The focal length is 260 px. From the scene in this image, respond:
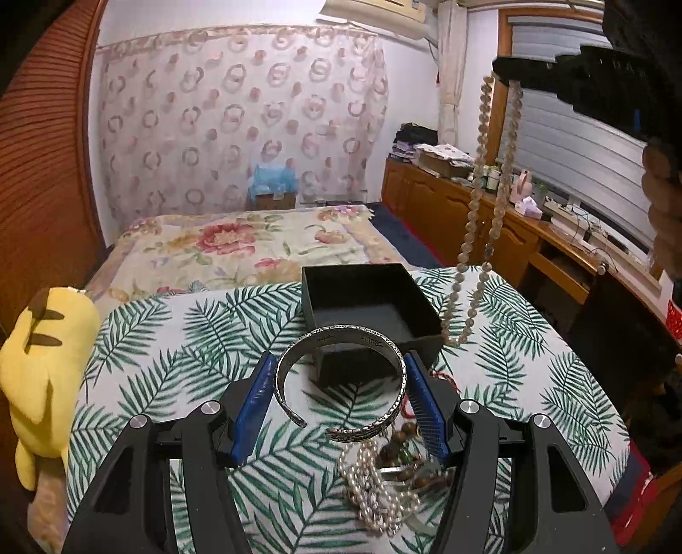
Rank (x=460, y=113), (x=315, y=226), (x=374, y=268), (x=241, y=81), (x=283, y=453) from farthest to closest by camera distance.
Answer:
(x=460, y=113)
(x=241, y=81)
(x=315, y=226)
(x=374, y=268)
(x=283, y=453)

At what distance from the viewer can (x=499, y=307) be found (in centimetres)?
37.5

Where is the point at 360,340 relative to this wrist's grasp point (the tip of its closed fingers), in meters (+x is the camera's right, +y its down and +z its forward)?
(0.011, -0.008, 0.006)

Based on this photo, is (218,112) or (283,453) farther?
(218,112)

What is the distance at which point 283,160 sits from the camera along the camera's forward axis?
183.9 centimetres

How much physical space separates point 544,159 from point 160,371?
2058 mm

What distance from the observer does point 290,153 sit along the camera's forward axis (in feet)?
5.982

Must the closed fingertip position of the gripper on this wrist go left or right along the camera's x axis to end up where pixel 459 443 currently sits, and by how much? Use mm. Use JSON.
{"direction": "right", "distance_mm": 36}

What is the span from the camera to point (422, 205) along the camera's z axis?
181.2 cm

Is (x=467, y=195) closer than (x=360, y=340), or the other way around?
(x=360, y=340)

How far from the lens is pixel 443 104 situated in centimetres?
163.1

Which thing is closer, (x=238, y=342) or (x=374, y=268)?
(x=238, y=342)

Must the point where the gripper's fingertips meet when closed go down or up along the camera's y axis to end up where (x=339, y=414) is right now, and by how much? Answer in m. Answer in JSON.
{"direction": "down", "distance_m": 0.078}

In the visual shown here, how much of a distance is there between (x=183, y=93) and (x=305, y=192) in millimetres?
1302

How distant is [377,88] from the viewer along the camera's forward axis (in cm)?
166.2

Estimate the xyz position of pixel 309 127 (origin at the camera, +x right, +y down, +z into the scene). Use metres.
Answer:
(-0.241, -1.258, 1.740)

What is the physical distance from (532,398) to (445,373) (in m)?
0.127

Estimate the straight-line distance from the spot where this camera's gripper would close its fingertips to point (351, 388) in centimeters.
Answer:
13.0

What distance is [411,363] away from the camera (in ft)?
0.351

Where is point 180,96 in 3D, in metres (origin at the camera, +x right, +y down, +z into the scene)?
(-1.134, -1.370, 1.198)

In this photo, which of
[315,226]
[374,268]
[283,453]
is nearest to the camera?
[283,453]

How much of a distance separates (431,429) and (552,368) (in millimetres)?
343

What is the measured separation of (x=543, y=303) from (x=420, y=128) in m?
1.642

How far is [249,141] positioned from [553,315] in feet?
7.848

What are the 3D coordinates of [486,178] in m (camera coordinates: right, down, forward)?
(1.036, -0.798, 1.540)

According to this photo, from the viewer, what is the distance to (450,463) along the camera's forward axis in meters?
0.062

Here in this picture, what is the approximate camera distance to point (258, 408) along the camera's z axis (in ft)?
0.284
